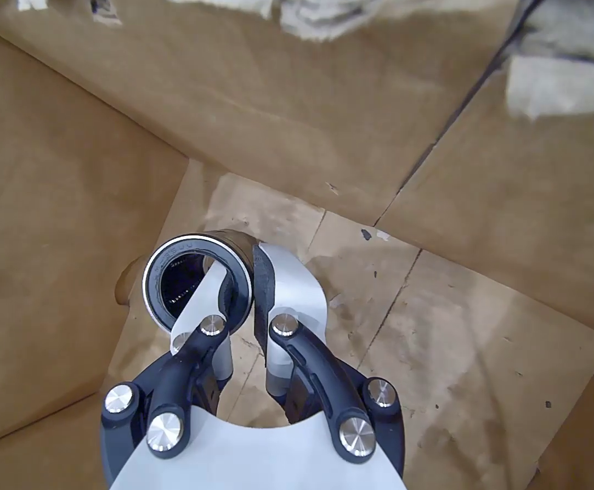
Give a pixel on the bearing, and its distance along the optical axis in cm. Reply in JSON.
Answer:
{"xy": [181, 244], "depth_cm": 11.5}

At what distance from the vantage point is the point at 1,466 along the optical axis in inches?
4.81

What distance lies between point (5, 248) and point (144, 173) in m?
0.09

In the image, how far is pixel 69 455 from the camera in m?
0.15

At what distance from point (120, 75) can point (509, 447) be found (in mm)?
270

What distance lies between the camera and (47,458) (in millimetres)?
142

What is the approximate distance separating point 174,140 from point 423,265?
17.4cm

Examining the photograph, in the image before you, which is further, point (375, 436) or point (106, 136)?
point (106, 136)

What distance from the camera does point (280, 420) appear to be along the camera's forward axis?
0.571 feet

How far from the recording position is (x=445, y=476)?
0.503 feet

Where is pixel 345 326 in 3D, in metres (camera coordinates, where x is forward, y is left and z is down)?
(0.171, -0.031, 0.054)

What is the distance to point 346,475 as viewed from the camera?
2.06 inches

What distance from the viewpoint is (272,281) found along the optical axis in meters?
0.10

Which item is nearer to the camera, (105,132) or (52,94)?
(52,94)

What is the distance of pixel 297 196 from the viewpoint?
18.0 centimetres

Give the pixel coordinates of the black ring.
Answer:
(176,287)

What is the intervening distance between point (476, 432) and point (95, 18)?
24.6cm

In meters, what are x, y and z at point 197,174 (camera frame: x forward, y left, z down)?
(0.200, 0.077, -0.053)

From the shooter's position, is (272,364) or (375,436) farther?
(272,364)
